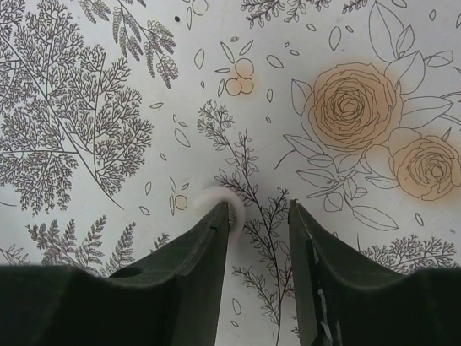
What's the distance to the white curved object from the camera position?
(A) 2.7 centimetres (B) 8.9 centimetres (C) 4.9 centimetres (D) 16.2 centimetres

D

